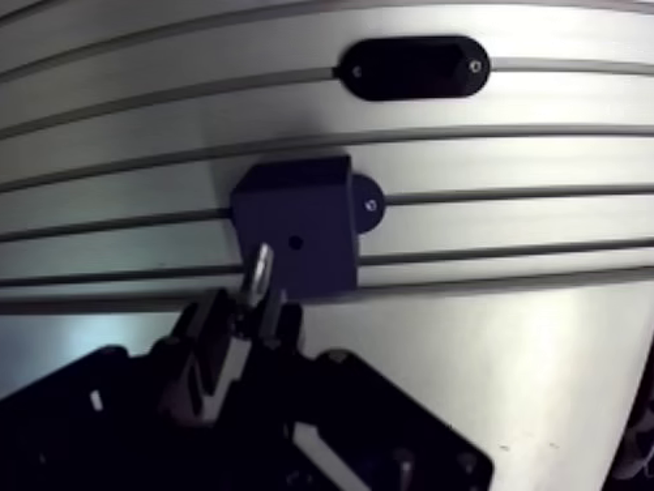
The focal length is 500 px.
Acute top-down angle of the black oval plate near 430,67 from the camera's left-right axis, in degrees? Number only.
6
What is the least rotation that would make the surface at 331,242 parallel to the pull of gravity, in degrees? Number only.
89
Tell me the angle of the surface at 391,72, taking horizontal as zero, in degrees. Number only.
3
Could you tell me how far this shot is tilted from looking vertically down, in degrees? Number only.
23
